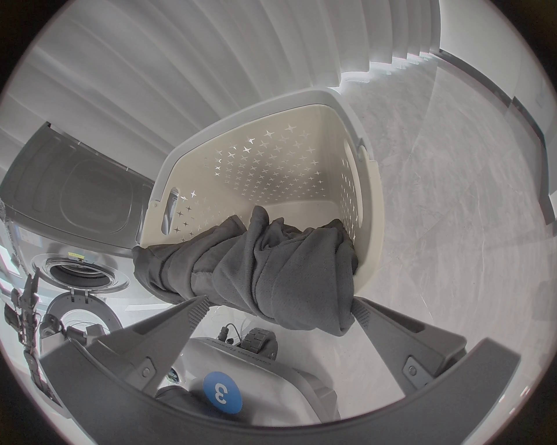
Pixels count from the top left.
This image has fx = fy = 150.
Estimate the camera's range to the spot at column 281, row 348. The depth is 0.393 meters.
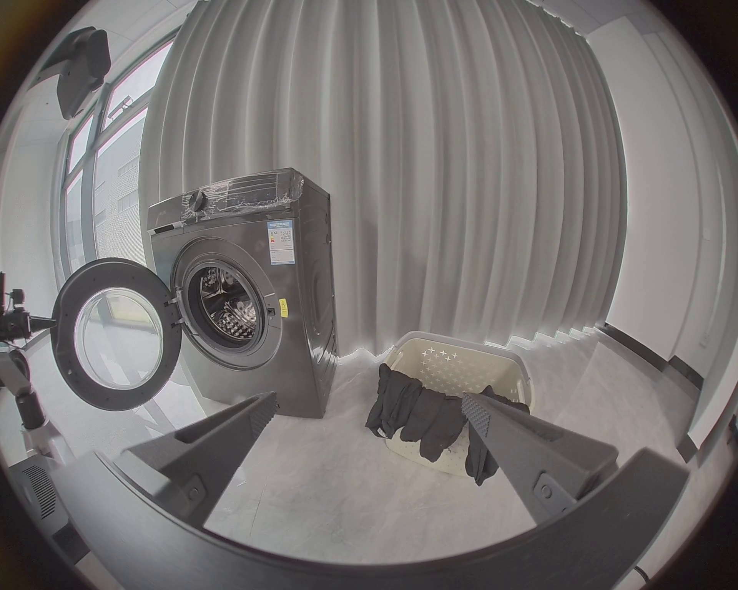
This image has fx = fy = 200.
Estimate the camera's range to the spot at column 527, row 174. The depth is 0.769 meters.
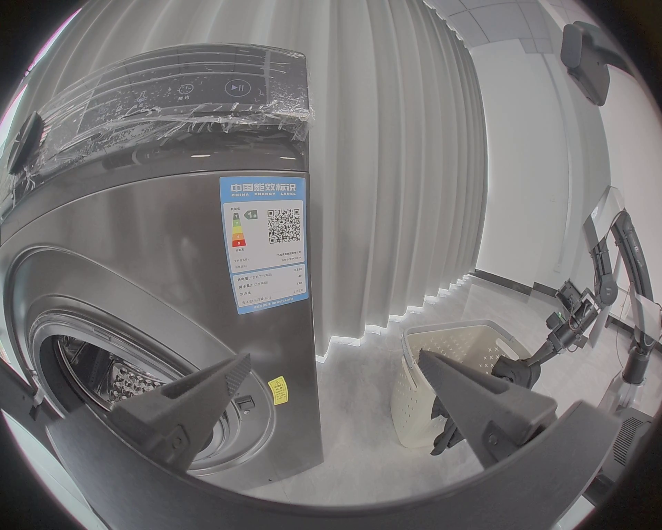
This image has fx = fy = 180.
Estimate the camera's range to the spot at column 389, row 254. The depth is 0.868 meters.
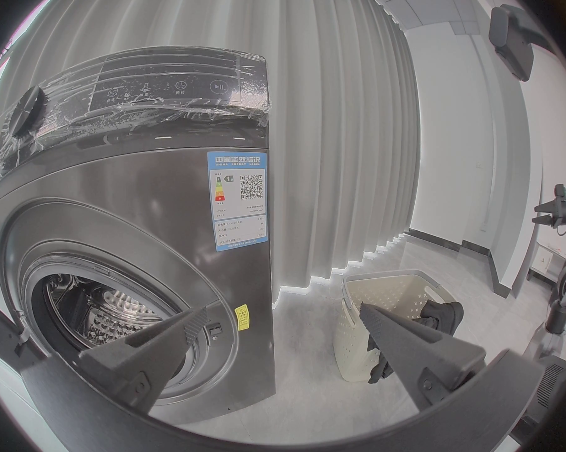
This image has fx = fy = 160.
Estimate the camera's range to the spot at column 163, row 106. The depth is 0.102 meters.
